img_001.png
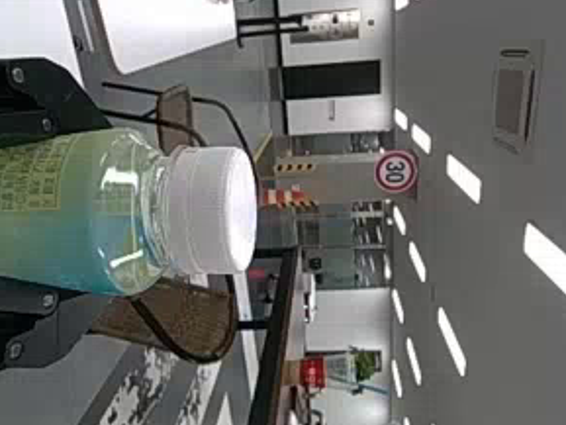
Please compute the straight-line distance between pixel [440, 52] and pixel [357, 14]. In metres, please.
4.1 metres.
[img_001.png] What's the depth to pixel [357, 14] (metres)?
9.3 metres.
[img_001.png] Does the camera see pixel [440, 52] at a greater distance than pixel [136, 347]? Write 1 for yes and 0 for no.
1
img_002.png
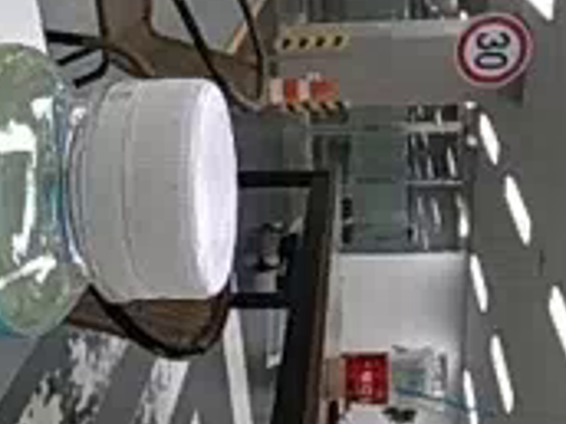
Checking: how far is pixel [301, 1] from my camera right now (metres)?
10.1 metres.
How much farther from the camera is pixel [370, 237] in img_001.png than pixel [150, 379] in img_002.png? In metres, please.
7.5 metres.
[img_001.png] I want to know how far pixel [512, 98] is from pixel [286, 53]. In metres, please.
6.9 metres.
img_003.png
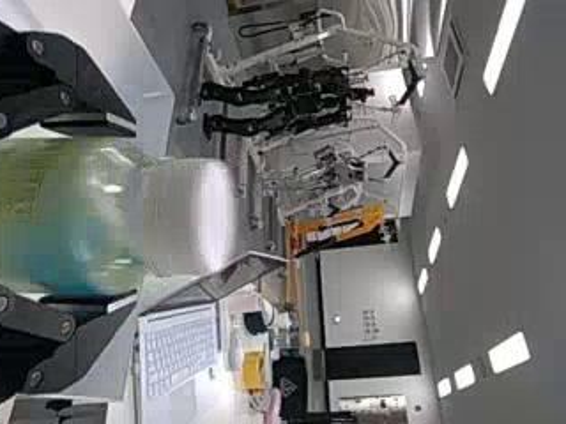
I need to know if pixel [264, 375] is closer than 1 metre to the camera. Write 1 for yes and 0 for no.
0
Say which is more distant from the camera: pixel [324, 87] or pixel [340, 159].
Pixel [340, 159].
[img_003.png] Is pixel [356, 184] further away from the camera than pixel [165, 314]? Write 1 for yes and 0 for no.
1
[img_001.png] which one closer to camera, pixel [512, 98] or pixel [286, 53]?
Pixel [512, 98].
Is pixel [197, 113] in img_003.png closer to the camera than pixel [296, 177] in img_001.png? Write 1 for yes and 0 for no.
1
